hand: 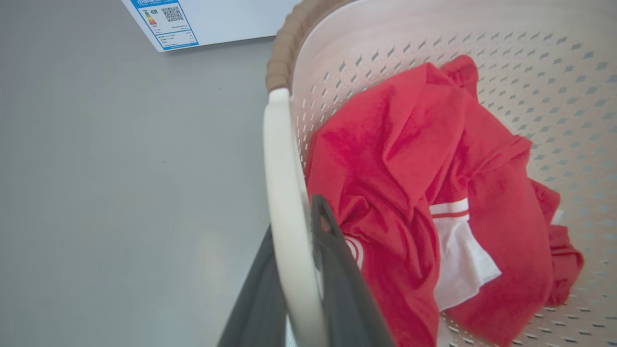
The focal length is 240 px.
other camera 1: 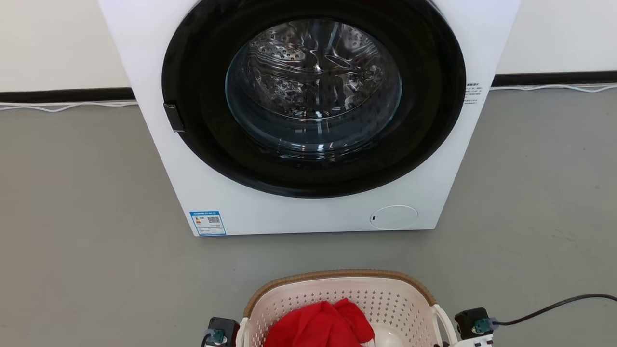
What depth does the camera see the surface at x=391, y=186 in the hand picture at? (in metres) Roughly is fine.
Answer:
0.15 m.
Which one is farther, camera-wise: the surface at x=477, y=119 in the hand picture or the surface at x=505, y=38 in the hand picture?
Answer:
The surface at x=505, y=38 in the hand picture.
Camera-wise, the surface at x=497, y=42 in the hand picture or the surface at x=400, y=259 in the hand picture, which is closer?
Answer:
The surface at x=400, y=259 in the hand picture.
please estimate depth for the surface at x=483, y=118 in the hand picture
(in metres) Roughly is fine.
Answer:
0.15 m.
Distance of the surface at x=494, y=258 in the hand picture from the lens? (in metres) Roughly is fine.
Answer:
0.15 m.
